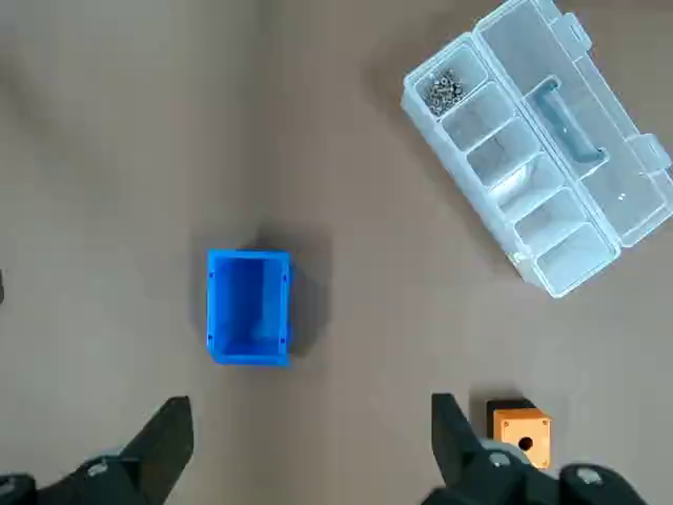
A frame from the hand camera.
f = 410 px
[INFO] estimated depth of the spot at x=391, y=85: 61.4 cm
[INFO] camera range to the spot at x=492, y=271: 63.6 cm
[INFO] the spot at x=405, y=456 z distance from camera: 66.3 cm
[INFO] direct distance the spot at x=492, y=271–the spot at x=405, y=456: 33.1 cm
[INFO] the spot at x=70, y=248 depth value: 64.4 cm
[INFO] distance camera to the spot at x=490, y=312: 64.1 cm
